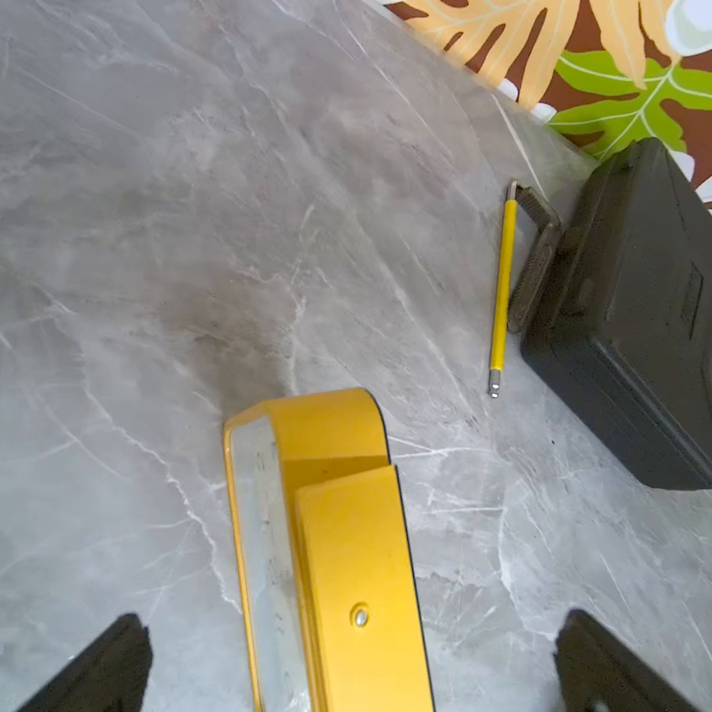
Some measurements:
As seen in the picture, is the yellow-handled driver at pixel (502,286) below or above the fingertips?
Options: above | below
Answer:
above
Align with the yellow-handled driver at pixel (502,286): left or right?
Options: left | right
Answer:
right
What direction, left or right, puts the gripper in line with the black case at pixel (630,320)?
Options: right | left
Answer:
right
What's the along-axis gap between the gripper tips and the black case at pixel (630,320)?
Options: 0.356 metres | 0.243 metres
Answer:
0.243 metres
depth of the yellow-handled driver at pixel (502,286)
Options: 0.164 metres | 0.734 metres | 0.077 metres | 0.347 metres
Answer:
0.347 metres
